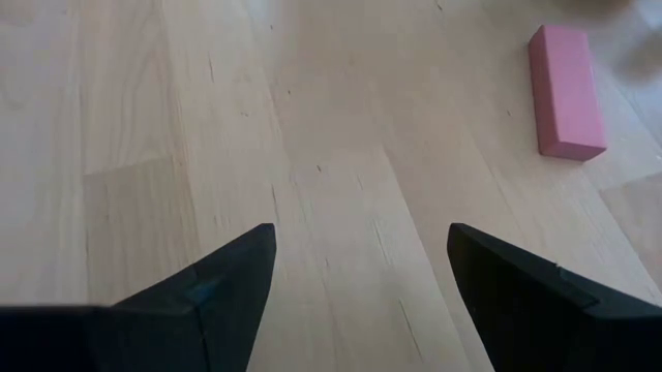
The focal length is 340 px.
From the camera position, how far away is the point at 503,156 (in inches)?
6.59

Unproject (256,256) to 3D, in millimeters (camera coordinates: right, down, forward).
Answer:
(-20, 18, 87)

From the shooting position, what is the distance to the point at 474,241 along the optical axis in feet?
0.299

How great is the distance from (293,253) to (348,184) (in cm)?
4.1

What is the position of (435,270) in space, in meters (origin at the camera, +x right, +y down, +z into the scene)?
(0.045, 0.036, 0.145)

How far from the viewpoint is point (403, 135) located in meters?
0.169

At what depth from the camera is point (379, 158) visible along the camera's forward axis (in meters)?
0.164

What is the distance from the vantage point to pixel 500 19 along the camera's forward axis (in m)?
0.202

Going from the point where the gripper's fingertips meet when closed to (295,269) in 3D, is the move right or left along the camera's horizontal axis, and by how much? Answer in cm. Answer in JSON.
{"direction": "left", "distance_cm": 2.6}

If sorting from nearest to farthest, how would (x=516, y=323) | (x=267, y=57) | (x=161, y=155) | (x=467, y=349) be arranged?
(x=516, y=323), (x=467, y=349), (x=161, y=155), (x=267, y=57)

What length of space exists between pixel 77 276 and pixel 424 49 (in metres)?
0.202

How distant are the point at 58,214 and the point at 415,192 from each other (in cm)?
16.0

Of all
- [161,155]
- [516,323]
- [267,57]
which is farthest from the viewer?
[267,57]

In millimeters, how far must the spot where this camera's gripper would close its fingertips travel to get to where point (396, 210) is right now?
50

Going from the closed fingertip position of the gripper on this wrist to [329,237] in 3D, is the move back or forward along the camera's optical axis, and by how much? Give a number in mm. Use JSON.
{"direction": "forward", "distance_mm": 39}

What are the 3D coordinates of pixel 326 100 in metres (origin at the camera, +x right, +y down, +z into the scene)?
(-0.003, -0.045, 0.175)

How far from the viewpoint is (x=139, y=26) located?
0.188m

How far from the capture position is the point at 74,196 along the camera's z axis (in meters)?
0.150

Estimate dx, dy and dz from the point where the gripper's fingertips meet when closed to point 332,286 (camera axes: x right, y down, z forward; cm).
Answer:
(-1.0, 2.3, 3.2)

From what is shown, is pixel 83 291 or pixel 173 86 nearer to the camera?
pixel 83 291

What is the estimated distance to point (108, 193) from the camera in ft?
0.496

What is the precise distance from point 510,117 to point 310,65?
110 millimetres

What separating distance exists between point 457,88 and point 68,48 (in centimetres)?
21.2

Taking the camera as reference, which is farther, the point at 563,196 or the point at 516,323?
the point at 563,196

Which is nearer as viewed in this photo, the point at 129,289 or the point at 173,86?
the point at 129,289

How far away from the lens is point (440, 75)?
18.4cm
